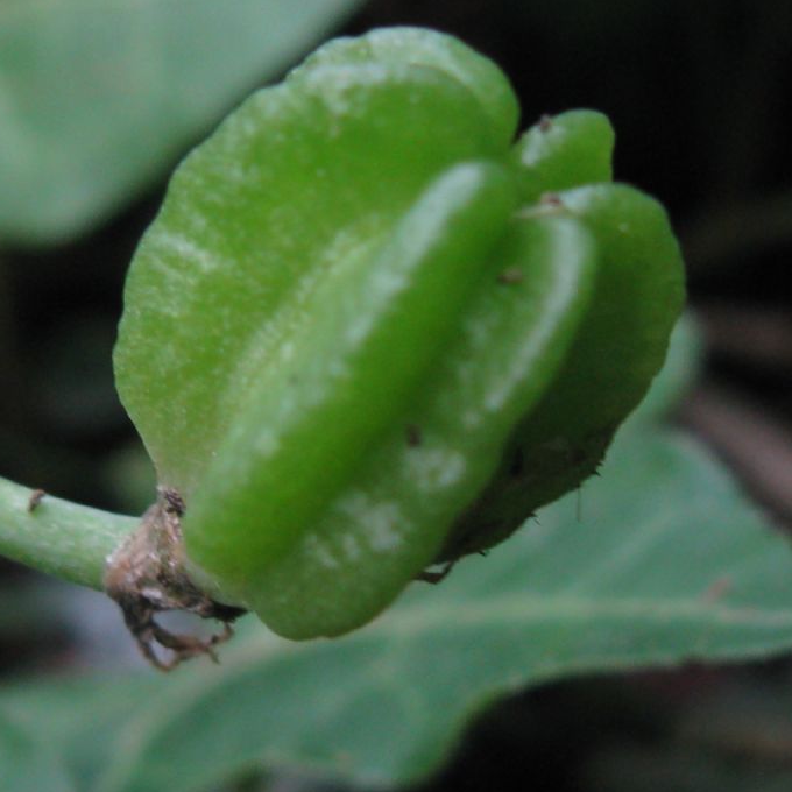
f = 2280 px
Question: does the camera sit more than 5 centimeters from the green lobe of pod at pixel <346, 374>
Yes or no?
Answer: Yes

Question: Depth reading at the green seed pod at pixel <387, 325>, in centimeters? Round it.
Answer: 7 centimeters

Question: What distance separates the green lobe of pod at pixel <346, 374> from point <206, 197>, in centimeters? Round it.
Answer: 1 centimeter

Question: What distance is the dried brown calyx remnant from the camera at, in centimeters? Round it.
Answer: 8 centimeters

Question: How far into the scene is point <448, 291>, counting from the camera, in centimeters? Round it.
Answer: 7 centimeters

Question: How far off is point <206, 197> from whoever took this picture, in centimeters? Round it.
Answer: 8 centimeters

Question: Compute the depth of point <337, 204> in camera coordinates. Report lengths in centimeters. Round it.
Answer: 8 centimeters

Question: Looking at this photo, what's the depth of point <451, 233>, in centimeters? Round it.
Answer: 7 centimeters

